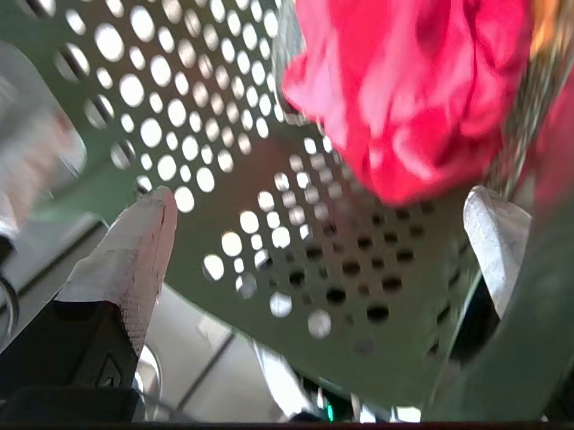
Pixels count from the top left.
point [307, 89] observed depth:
29.3 cm
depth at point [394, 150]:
26.4 cm
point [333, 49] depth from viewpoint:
24.0 cm
